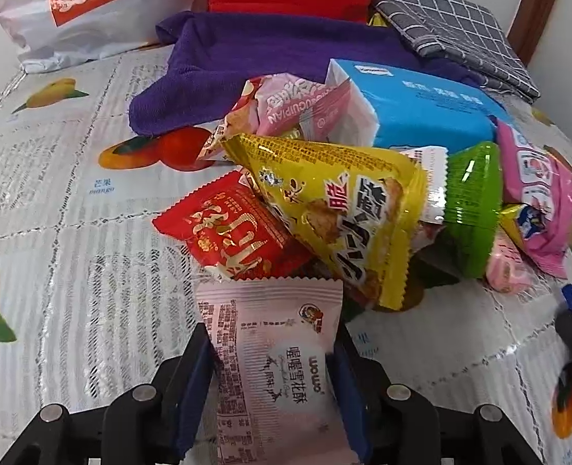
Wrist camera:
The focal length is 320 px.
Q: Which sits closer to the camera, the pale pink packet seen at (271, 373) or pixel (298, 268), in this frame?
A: The pale pink packet seen at (271, 373).
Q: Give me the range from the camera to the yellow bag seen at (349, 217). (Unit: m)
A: 0.117 m.
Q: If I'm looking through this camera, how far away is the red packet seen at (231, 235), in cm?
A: 14.3 cm.
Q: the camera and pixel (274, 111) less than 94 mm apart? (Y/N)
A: N.
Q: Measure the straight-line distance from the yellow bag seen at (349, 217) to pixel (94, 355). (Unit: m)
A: 0.124 m.
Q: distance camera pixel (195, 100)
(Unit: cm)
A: 21.6 cm.
